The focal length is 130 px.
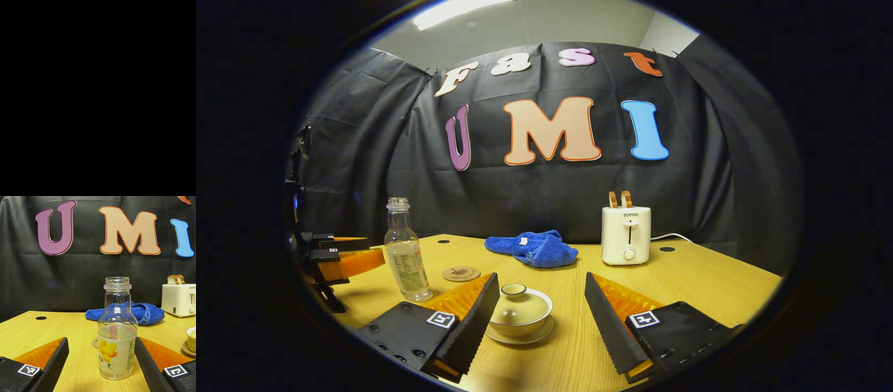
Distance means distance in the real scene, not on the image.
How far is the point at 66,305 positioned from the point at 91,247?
37.5cm

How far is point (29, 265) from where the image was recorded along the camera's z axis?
627 mm

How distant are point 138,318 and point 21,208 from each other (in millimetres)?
979

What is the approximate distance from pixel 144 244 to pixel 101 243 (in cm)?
23.7

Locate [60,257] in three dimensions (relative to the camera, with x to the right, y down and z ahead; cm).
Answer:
(-20.2, -21.1, 63.4)

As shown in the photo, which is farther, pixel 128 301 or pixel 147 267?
pixel 147 267

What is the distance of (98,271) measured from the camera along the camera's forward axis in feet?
2.127

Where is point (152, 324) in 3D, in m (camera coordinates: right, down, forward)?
(0.201, 0.134, 0.443)

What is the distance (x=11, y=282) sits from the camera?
24.68 inches

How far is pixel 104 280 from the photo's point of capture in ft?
2.154

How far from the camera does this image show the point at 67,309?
683 millimetres

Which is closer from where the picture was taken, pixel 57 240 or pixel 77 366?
pixel 77 366

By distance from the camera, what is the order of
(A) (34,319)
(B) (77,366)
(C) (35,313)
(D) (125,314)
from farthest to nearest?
(C) (35,313) > (A) (34,319) > (B) (77,366) > (D) (125,314)

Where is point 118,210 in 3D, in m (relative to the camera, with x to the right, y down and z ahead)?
(0.111, -0.533, 0.584)

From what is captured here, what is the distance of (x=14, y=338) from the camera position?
32.5 cm

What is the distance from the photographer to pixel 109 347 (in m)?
0.164

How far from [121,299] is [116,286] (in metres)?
0.021

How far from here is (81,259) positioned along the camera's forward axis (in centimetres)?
63.7

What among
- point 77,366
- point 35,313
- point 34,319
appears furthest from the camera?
point 35,313

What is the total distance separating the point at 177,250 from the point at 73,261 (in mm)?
608

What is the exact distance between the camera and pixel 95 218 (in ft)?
1.929

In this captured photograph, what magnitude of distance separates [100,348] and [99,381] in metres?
0.080
